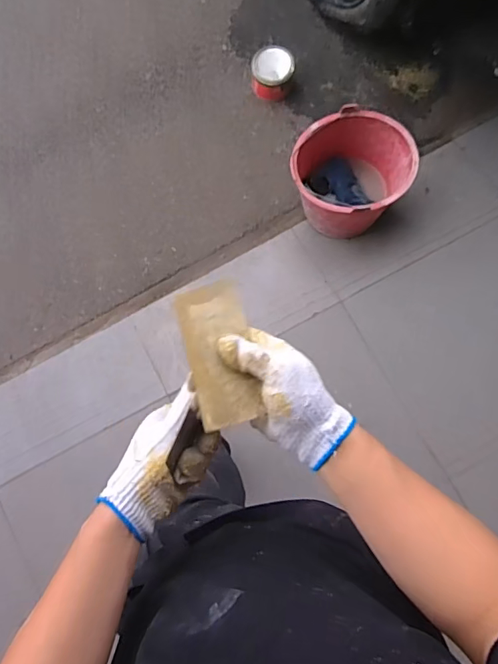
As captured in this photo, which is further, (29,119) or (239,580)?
(29,119)

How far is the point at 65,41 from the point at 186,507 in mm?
1624

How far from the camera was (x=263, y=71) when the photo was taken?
151.9 centimetres

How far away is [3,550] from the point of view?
136.3cm

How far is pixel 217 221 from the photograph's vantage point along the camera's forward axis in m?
1.54

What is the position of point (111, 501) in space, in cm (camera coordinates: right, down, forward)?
(-12.7, 15.7, 44.4)

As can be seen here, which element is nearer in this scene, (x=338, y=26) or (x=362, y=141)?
(x=362, y=141)

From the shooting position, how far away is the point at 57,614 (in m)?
0.41

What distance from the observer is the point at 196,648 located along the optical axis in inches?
13.64

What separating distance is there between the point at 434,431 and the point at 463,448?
9.1 centimetres

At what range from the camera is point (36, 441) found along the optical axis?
1471 millimetres

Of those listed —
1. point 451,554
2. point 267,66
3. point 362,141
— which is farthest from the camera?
point 267,66

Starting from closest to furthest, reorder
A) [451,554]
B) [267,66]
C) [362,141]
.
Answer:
[451,554] → [362,141] → [267,66]

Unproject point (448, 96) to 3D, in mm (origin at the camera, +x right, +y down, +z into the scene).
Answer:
(585, -690, 1523)

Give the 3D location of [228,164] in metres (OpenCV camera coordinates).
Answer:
(-0.067, -0.520, 1.565)

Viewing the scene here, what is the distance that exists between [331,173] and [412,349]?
0.55 metres

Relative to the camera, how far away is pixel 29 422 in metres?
1.48

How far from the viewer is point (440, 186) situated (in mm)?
1491

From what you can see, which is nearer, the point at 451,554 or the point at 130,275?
the point at 451,554

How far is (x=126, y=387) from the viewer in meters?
1.53

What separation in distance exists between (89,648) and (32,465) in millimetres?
1173

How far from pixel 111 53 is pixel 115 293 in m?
0.80

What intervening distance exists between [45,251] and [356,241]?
3.128ft
